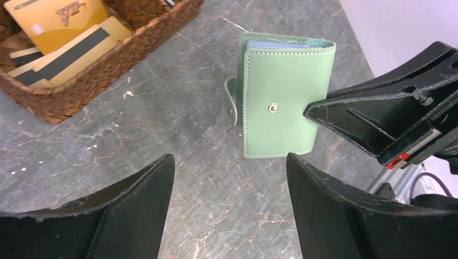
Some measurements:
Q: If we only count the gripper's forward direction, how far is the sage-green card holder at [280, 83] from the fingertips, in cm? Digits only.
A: 6.7
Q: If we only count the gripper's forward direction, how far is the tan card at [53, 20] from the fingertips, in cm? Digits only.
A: 15.2
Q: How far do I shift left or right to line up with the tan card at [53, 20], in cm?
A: 17.6 left
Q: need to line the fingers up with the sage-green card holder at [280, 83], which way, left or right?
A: right
